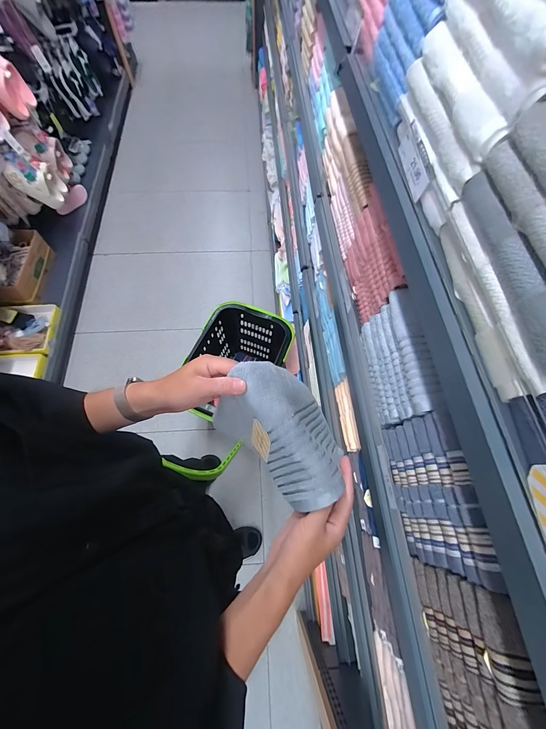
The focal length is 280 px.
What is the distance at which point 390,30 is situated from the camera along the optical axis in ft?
1.401

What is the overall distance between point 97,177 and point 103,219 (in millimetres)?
308

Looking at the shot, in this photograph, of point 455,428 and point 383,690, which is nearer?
point 455,428

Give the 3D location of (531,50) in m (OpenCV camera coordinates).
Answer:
(0.192, -0.235, 0.220)

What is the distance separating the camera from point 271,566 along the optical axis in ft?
1.060

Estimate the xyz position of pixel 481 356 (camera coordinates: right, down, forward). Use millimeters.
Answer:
(206, -8, 285)

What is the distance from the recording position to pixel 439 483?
36.4 centimetres

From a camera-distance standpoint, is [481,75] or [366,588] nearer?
[481,75]

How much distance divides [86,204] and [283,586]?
2.314 meters

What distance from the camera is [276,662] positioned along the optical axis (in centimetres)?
116.8

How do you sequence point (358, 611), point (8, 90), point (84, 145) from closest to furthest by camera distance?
point (358, 611) → point (8, 90) → point (84, 145)

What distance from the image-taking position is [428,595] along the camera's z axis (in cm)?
39.3

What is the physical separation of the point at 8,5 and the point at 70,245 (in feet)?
3.342

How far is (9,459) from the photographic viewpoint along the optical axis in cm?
24.7

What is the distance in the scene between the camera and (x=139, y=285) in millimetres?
1752

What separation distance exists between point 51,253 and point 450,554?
2137mm

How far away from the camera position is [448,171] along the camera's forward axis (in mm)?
309

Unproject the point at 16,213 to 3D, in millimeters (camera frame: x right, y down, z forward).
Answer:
(-1286, -754, 1394)

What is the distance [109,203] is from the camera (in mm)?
2015

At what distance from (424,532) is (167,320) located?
64.30 inches

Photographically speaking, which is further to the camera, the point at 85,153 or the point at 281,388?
the point at 85,153

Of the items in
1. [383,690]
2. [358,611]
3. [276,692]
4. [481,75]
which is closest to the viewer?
[481,75]

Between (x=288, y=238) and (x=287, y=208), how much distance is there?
0.172 metres
